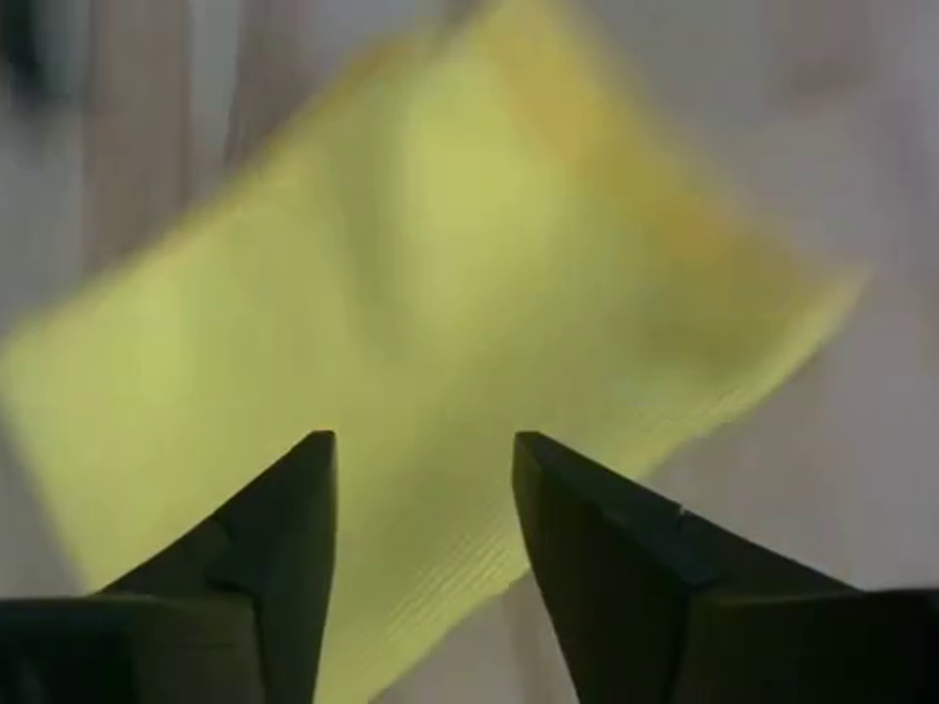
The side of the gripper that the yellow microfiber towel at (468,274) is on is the right.
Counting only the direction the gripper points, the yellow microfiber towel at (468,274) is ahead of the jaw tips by 3.9 in.
